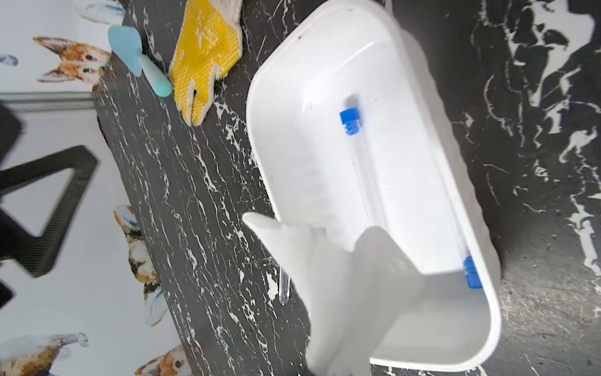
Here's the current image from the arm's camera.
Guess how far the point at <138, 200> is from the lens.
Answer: 73.3 cm
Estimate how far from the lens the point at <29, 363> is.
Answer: 64.1 cm
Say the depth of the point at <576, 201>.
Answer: 17.4 cm
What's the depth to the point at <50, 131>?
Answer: 75.3 cm
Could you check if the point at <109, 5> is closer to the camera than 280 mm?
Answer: nope
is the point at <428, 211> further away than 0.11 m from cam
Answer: yep
